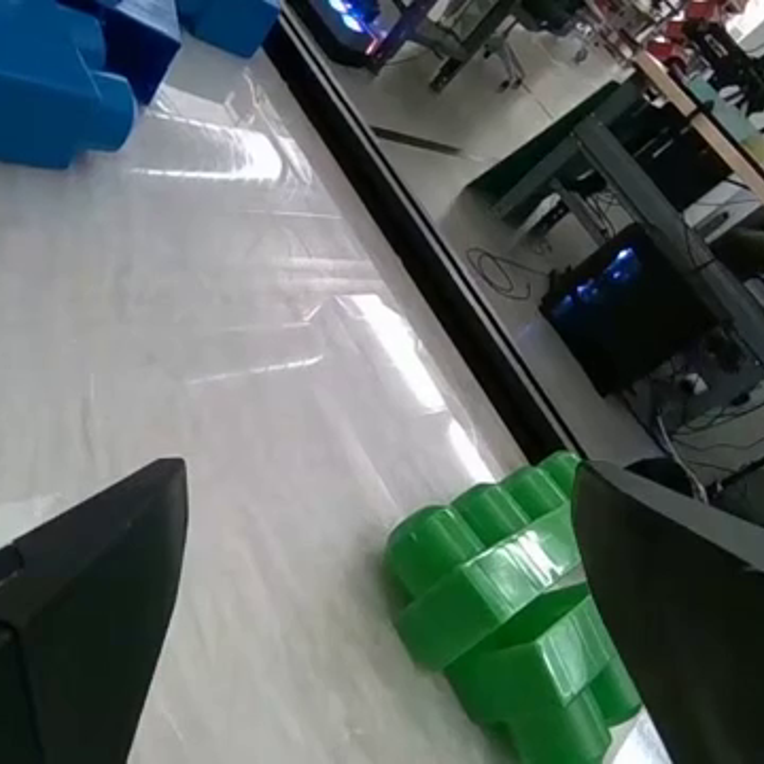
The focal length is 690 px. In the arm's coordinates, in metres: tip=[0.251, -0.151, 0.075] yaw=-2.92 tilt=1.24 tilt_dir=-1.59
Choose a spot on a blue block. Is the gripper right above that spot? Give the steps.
Blue block: pixel (32, 109)
Going straight down, the gripper lands at: (152, 677)
Gap right in the picture ≈ -0.082 m
Gap up in the picture ≈ 0.145 m
Picture right, in the arm's axes = (cos(yaw), sin(yaw)) = (cos(-2.92), sin(-2.92)) = (-0.976, -0.220)
Picture up, in the arm's axes = (-sin(yaw), cos(yaw)) = (0.220, -0.976)
Move = gap right × picture right + gap up × picture up = -0.082 × (-0.976, -0.220) + 0.145 × (0.220, -0.976) = (0.112, -0.123) m
Goal = tip + move = (0.251, -0.151) + (0.112, -0.123) = (0.363, -0.274) m
Distance to move = √(0.112² + (-0.123)²) = 0.166 m
Lined up (within 0.02 m)? 0.166 ≥ 0.02, so no
